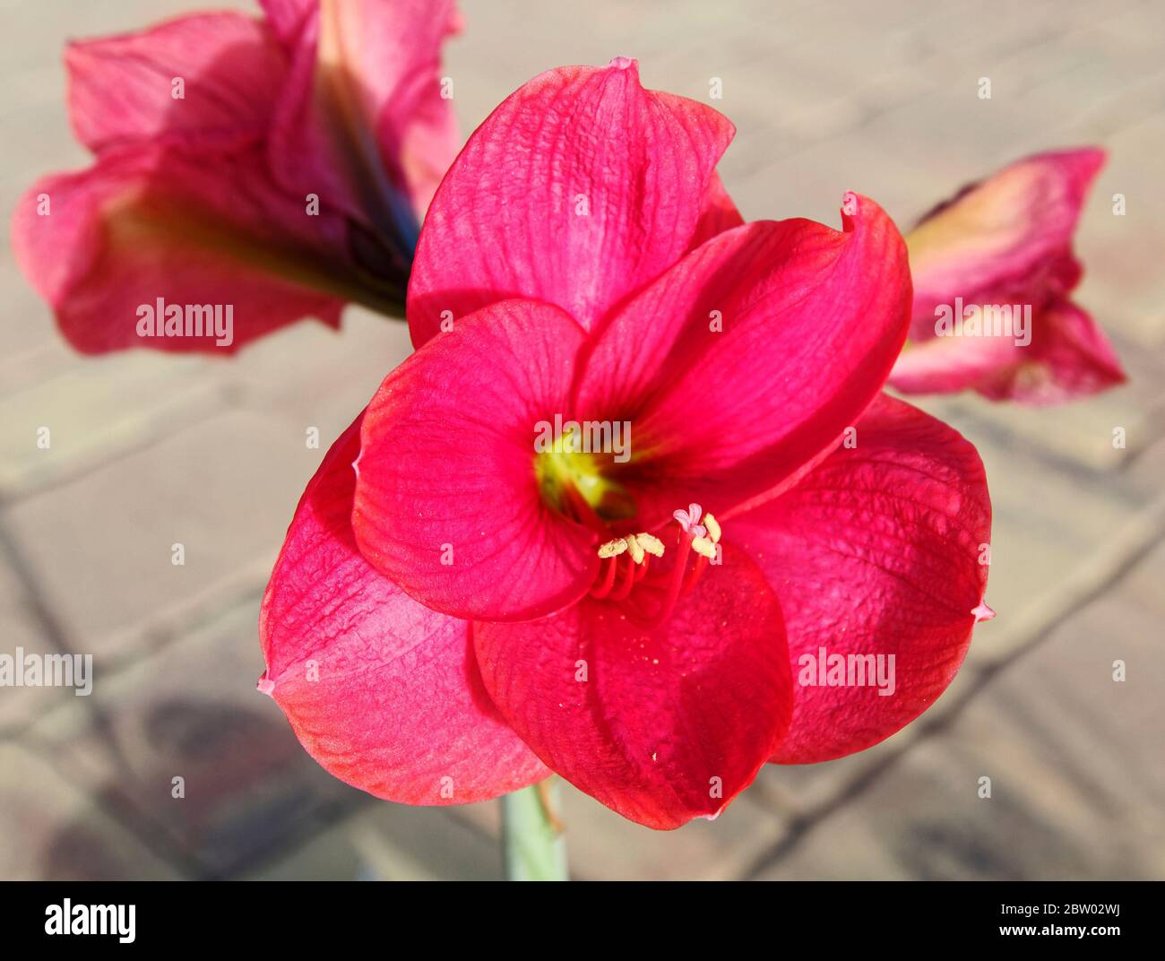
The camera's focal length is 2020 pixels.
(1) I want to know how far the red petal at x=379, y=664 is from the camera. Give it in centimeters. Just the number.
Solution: 41.8
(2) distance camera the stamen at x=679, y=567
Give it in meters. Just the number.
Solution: 0.423
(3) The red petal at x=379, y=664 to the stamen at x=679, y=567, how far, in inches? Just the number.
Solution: 2.6
